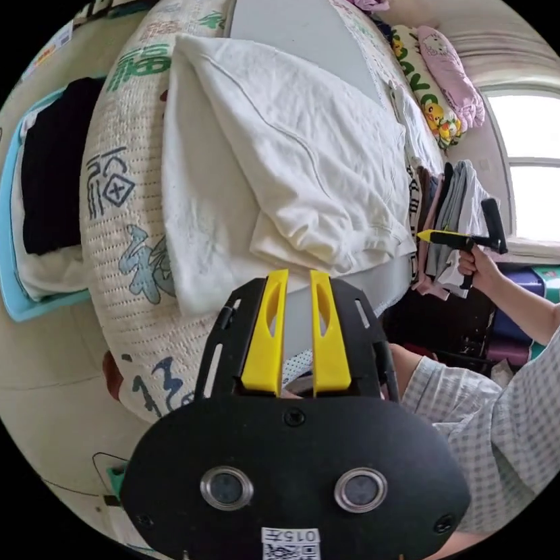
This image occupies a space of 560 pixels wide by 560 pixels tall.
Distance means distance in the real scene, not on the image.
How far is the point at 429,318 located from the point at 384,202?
2.927 ft

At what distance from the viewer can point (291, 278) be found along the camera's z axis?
0.188m

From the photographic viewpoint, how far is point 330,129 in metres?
0.184

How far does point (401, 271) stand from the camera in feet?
1.095

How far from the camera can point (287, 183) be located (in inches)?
5.54

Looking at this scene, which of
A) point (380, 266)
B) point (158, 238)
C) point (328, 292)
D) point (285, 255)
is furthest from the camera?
point (380, 266)

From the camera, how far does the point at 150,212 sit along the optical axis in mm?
123

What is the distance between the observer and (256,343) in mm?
78

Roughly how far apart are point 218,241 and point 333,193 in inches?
5.49

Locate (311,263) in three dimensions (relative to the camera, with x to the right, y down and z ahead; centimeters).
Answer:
(3.1, -1.6, 18.8)

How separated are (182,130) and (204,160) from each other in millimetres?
37

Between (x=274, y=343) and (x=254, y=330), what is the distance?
1.1 cm

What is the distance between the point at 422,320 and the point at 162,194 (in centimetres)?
115.6

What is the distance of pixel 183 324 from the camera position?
0.144 m

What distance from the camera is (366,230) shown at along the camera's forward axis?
238 mm

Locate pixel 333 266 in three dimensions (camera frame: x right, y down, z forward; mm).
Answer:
(59, -14, 202)

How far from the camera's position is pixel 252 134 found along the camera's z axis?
12.7cm

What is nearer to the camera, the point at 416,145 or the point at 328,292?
the point at 328,292

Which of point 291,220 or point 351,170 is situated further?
point 351,170

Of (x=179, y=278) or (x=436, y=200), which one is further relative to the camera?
(x=436, y=200)

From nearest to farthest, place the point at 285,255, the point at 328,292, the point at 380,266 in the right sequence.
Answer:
the point at 328,292, the point at 285,255, the point at 380,266

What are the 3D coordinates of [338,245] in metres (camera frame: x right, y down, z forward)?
(0.060, -0.035, 0.187)

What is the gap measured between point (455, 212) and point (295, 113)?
42.2cm
